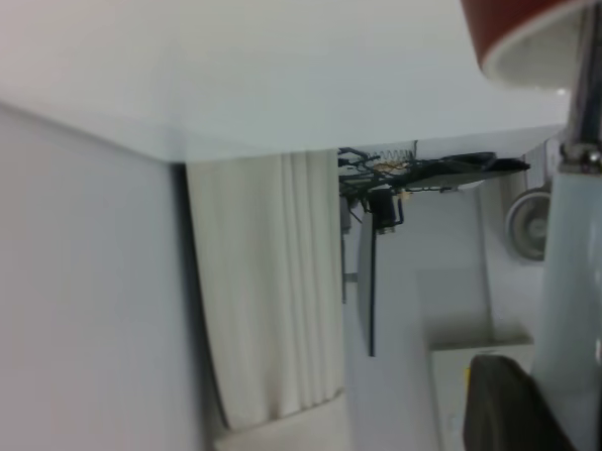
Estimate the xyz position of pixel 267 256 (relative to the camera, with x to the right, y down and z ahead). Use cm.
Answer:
(-4.1, 3.8, 74.2)

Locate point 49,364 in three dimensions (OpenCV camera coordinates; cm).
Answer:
(-18.3, 10.2, 45.3)

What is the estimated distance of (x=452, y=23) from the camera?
1.100 ft

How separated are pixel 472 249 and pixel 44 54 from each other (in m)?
2.971

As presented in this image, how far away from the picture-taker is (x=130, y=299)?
0.597 meters

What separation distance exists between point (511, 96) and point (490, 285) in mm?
2726

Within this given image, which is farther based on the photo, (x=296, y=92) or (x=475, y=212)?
(x=475, y=212)

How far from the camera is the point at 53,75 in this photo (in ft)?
1.208

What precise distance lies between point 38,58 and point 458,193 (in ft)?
9.655

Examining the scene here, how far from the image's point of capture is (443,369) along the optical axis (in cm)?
311.8

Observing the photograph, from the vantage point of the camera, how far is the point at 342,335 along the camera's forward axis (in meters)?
0.831

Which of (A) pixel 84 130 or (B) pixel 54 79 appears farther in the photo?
(A) pixel 84 130

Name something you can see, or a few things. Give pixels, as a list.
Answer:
- spoon (577, 285)
- cup (521, 12)

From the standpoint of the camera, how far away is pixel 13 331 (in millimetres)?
413

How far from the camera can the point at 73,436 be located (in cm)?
47.5

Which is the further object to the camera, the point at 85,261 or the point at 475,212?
the point at 475,212

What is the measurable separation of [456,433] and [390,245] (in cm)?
100.1

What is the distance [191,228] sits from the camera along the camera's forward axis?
2.595 feet
